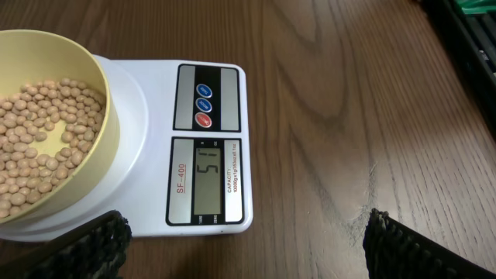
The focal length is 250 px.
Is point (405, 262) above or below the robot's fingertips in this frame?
Below
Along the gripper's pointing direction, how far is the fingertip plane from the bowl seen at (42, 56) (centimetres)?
11.4 centimetres
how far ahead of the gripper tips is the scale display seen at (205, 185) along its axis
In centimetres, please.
8.5 centimetres
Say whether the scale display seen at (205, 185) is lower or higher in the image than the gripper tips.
Higher
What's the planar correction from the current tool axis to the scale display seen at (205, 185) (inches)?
Left: 1.3 inches, down: 1.7 inches
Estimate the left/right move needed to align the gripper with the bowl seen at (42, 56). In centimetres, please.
Left: 14.7 centimetres
